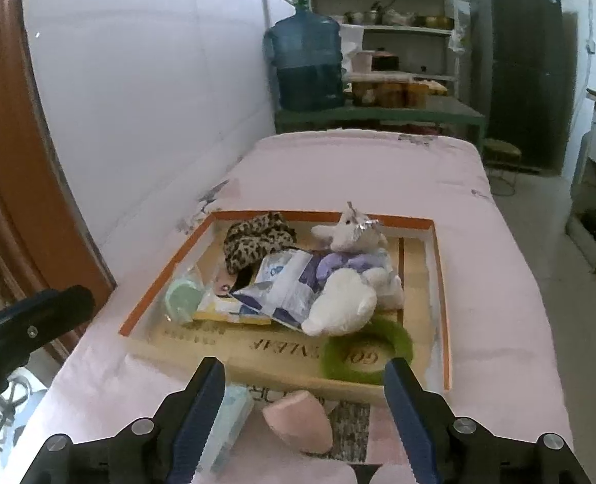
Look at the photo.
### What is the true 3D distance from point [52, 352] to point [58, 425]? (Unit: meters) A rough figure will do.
I get 0.28 meters.

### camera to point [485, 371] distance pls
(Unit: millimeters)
Close to 222 millimeters.

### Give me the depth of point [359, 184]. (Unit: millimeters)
Estimated at 538 millimeters.

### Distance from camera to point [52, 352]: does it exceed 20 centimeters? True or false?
True

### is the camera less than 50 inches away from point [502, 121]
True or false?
False

